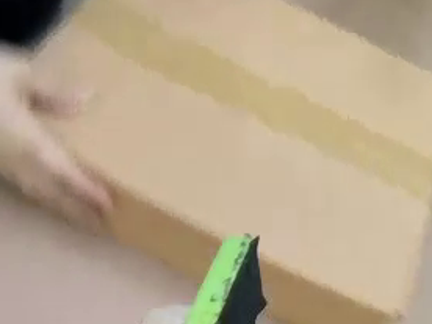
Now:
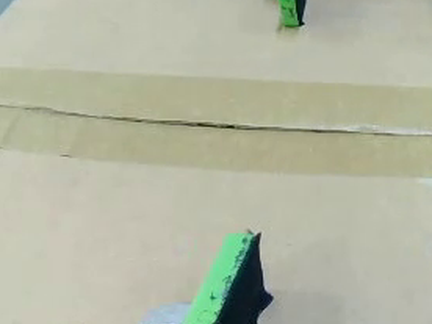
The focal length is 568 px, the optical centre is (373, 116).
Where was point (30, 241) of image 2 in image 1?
[131, 107]
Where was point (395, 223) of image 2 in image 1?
[266, 151]
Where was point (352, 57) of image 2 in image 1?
[287, 74]
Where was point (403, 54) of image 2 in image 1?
[309, 81]
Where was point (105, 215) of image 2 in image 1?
[164, 107]
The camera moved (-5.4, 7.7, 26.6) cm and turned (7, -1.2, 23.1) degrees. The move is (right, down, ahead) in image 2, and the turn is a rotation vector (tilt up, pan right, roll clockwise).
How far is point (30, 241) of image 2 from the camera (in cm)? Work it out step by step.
Match in image 1: (131, 107)
Lens distortion: too large to triangulate
Depth by eye: about 14.8 cm
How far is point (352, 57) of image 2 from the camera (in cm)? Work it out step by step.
Match in image 1: (287, 74)
Lens distortion: small
Corrected for the turn = (287, 74) rotated by (-7, 1.2, -23.1) degrees = (303, 176)
Disparity in y = 176 - 57 = 119 px
Pixels from centre = 176 - 116 = 60 px
Depth = (focal length * move down - pixels from centre * move ahead) / disparity = (568 * 7.7 - 60 * 26.6) / 119 = (4373.6 - 1596) / 119 = 2777.6 / 119 = 23.3 cm
